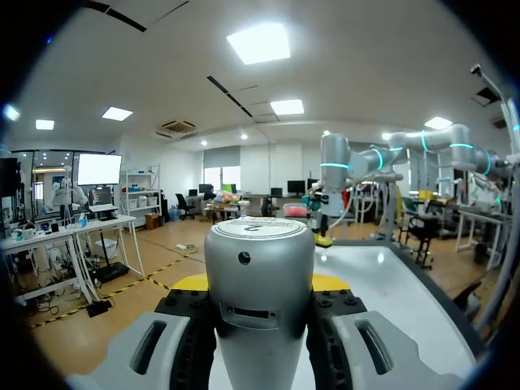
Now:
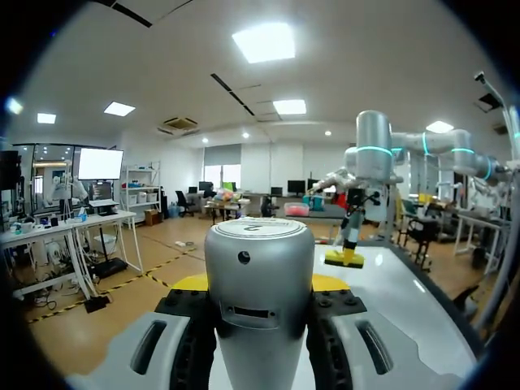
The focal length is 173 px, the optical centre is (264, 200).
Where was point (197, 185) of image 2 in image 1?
[197, 188]
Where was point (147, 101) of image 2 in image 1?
[144, 106]
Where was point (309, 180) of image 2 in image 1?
[309, 180]
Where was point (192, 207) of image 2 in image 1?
[192, 210]
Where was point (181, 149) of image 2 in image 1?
[180, 152]
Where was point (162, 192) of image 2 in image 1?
[163, 195]
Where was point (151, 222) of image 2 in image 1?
[152, 225]
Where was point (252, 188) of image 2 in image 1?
[252, 189]
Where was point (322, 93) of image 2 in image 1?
[319, 93]
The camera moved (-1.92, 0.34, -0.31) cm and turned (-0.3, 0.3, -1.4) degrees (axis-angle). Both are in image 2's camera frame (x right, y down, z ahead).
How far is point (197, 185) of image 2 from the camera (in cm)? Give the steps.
In image 1: (197, 188)
Lens distortion: small
With the camera's turn undone = (197, 188) rotated by (0.3, -0.3, 1.4) degrees = (196, 185)
Disparity in x = 196 - 197 = -1 px, too small to triangulate
Depth by eye ~ 577.7 cm
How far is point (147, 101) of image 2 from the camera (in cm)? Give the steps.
In image 1: (144, 106)
Lens distortion: too large to triangulate
Depth by eye ~ 225.2 cm
